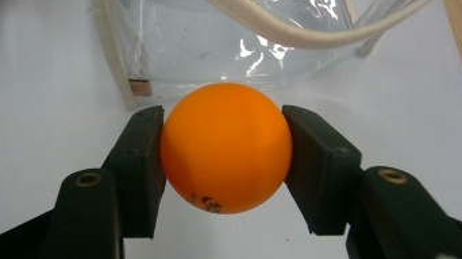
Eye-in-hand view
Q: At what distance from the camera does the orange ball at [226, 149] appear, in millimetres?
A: approx. 87 millimetres
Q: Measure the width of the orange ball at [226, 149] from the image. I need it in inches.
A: approx. 1.7 inches
